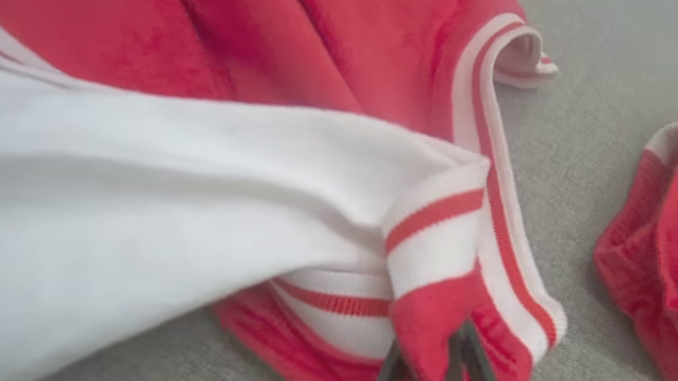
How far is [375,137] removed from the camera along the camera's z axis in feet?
0.294

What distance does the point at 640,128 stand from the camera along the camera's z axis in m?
0.215

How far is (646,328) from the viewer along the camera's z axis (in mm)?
137

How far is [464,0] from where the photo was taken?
152mm

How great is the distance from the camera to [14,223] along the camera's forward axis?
86mm

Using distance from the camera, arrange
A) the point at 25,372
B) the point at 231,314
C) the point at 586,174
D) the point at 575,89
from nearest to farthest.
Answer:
1. the point at 25,372
2. the point at 231,314
3. the point at 586,174
4. the point at 575,89

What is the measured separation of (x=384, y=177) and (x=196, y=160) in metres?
0.030

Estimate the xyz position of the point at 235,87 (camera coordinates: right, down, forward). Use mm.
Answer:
(-23, -24, 128)

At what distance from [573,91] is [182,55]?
0.520ft

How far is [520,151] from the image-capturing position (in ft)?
0.576

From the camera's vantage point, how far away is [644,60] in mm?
266

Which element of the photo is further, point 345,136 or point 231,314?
point 231,314

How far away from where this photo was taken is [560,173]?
178 millimetres

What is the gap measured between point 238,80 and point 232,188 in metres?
0.046

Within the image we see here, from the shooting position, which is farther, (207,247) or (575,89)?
(575,89)

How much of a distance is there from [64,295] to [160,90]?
5.4 centimetres

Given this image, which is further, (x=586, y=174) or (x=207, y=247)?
(x=586, y=174)

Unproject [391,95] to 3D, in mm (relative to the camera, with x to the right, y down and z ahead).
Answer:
(13, -23, 131)

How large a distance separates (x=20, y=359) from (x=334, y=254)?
4.9 centimetres

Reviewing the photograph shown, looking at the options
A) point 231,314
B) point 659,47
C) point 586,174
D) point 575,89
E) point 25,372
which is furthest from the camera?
point 659,47

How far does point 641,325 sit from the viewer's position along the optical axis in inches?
5.40

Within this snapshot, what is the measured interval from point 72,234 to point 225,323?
0.126 ft

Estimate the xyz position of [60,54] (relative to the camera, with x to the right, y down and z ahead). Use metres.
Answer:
(-0.055, -0.027, 0.116)
